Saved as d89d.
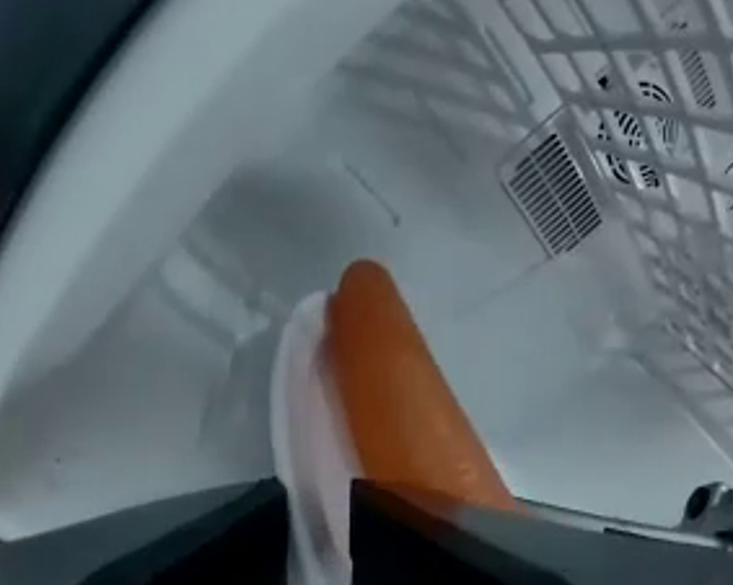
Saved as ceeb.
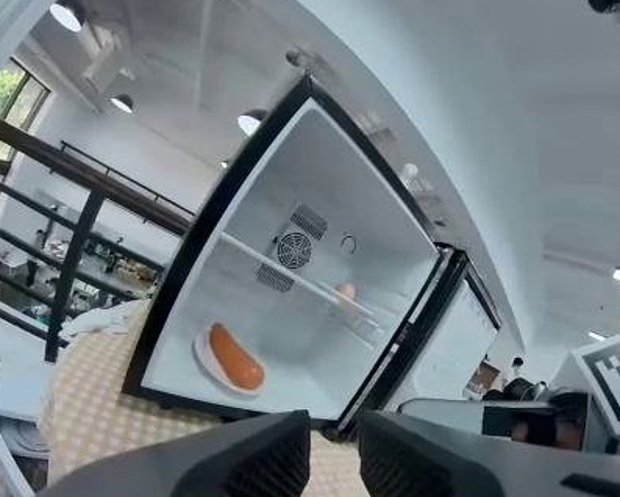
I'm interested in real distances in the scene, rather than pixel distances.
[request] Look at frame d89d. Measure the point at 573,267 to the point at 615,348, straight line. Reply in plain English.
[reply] Straight line: 10.9 centimeters.
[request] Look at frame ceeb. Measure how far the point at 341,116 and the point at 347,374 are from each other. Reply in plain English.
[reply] Looks like 47.4 centimeters.
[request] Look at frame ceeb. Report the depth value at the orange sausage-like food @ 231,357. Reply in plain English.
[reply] The depth is 36.4 centimeters.
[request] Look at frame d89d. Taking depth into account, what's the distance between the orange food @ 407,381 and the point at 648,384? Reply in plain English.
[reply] Around 30.1 centimeters, point to point.
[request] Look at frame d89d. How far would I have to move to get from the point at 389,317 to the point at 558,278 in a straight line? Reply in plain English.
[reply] Estimated: 21.9 centimeters.
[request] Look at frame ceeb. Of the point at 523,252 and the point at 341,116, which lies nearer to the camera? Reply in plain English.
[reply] The point at 341,116 is closer to the camera.
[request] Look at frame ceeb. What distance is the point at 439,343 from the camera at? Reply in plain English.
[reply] Looks like 42.8 centimeters.
